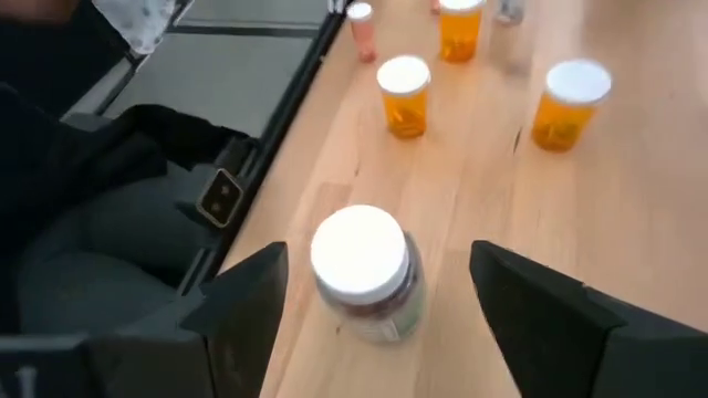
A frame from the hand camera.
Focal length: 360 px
The point at (x=314, y=167) lies at roughly 361 millimetres from the camera.
Between the point at (x=196, y=44) and the large jar located at (x=365, y=271), the nearer to the camera turns out to be the large jar located at (x=365, y=271).
The point at (x=220, y=53) lies at a distance from the large jar located at (x=365, y=271) of about 2099 millimetres.
The photo places the point at (x=303, y=160) at a depth of 367 millimetres.
Along the camera's viewing axis, the point at (x=220, y=53) is 1950 millimetres out.
The point at (x=561, y=108) sits 275 millimetres from the camera.
Measured in 3D, the distance from the point at (x=196, y=44) to the point at (x=561, y=108) is 2219 millimetres.
Seen from the camera, the point at (x=365, y=296) lies at a depth of 171 millimetres.
